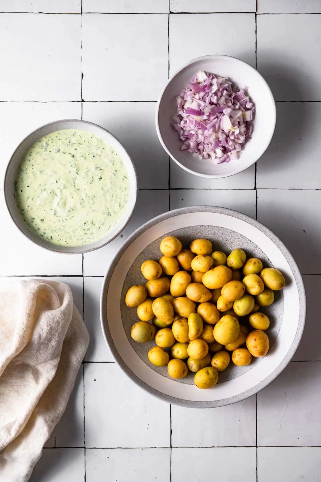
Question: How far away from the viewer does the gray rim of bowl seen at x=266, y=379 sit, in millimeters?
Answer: 606

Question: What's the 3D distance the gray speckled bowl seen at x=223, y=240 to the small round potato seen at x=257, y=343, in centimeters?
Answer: 12.2

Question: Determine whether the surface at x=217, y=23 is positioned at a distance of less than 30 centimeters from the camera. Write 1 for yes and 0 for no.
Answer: 0

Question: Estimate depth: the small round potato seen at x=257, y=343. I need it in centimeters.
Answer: 59.1

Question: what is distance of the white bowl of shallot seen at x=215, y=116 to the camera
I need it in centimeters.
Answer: 61.9

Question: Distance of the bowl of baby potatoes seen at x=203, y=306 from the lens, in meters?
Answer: 0.599

